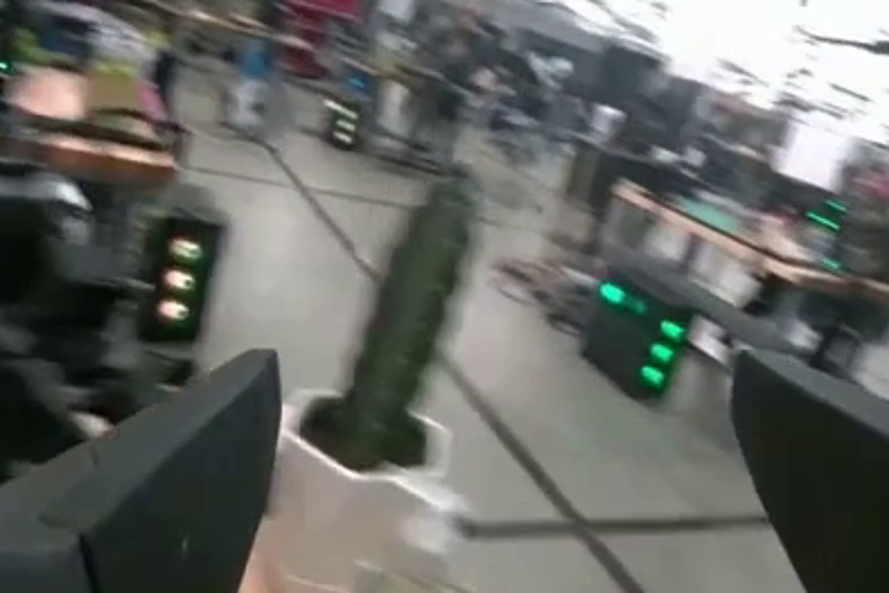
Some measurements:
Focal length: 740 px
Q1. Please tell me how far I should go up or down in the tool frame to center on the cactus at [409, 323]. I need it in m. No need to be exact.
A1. down: 0.18 meters

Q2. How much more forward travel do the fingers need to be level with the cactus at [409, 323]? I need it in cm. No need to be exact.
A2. 40 centimeters

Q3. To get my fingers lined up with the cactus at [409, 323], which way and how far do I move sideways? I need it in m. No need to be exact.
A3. left: 0.02 meters

